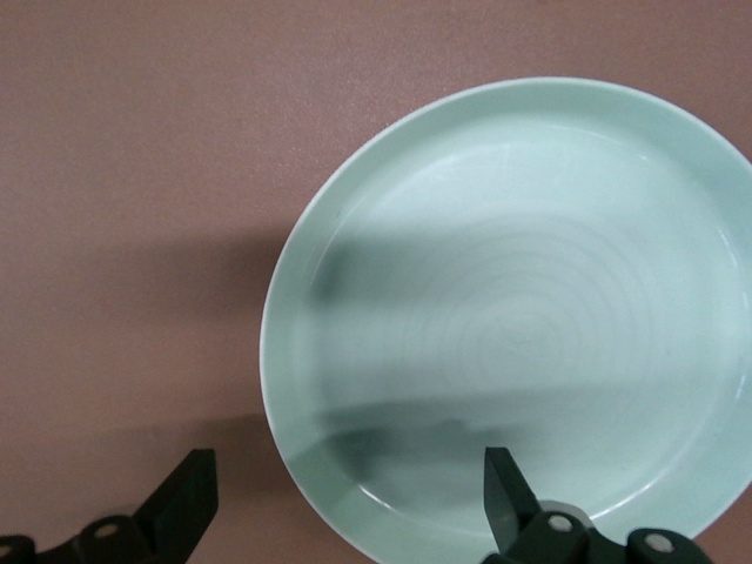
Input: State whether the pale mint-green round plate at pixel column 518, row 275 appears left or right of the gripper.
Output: right
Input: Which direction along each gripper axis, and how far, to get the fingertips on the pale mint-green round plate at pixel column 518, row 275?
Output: right: 6.1 cm, up: 6.6 cm, forward: 0.7 cm
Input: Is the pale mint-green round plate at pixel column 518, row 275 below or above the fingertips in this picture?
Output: above
